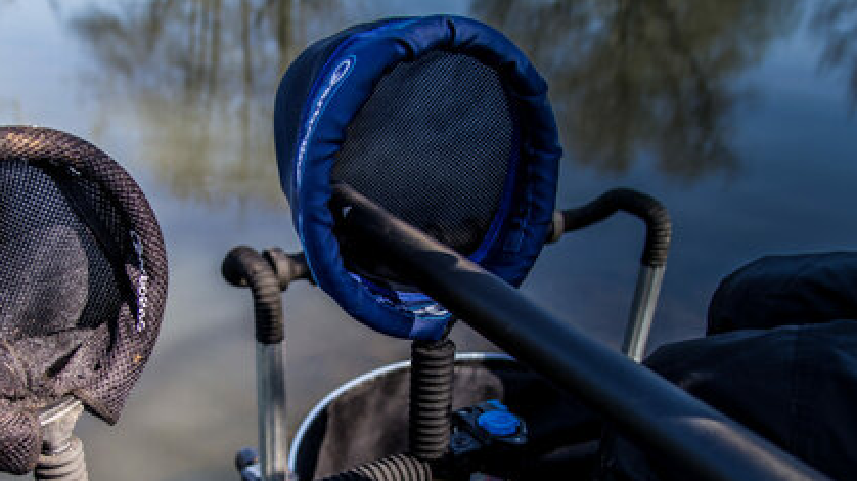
Question: What's the actual width across the blue padded rim near (324, 134)?
Answer: 16.6 cm.

